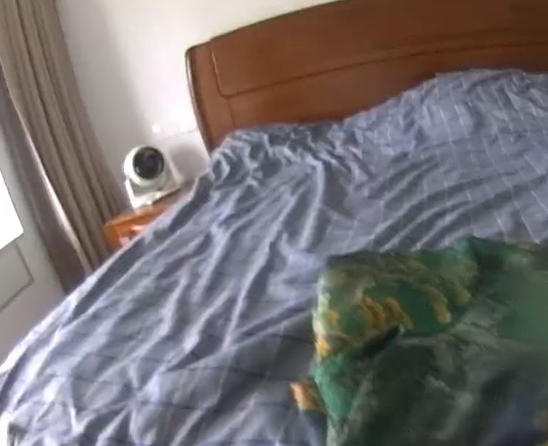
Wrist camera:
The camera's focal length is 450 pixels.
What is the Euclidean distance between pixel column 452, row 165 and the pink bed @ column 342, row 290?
This image doesn't seem to have a pink bed in it.

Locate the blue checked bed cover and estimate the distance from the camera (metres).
column 278, row 295, 0.59 m

